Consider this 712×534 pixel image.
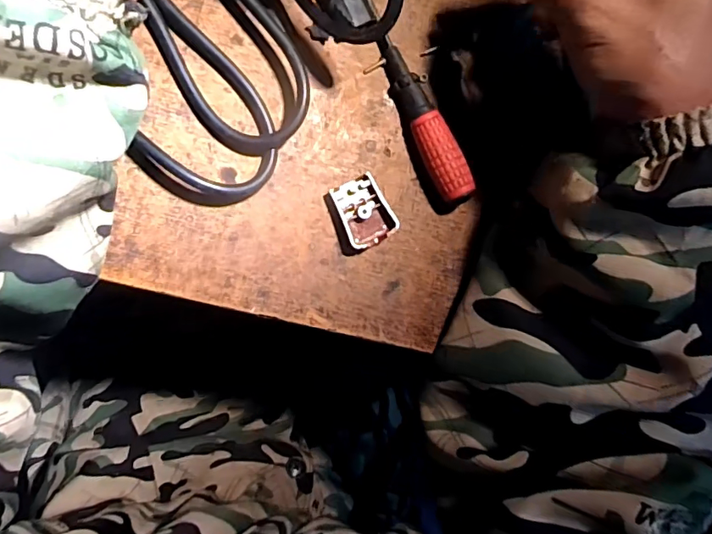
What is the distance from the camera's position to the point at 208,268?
0.958 feet

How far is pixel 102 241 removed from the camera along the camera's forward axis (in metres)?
0.255

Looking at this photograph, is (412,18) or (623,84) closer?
(623,84)

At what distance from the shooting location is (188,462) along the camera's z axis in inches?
18.85

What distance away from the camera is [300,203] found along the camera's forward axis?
0.306m

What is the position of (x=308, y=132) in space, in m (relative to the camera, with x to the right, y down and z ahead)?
(-0.029, -0.082, 0.306)

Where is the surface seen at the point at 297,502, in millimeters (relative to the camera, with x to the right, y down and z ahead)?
(-57, 223, 485)

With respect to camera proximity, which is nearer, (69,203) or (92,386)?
(69,203)

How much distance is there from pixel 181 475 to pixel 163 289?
0.887 ft

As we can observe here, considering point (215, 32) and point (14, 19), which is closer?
point (14, 19)

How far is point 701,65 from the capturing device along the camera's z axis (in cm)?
21.9

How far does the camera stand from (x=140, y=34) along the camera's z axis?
0.908ft

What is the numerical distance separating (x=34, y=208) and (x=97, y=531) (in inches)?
8.28

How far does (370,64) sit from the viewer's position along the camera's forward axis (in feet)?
1.033

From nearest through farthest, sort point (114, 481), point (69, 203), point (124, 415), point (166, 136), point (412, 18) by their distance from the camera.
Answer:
point (69, 203) < point (166, 136) < point (412, 18) < point (114, 481) < point (124, 415)

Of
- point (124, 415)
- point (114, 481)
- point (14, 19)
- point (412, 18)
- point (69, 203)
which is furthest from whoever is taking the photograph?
point (124, 415)

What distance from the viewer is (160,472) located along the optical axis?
477 mm

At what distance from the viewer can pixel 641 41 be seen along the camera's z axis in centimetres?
21.8

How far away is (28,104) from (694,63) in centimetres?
27.4

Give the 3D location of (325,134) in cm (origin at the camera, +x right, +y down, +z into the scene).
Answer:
(-1.9, -8.1, 30.8)

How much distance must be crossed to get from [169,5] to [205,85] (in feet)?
0.150

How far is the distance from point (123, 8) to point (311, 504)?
0.449 metres

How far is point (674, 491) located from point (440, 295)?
0.515ft
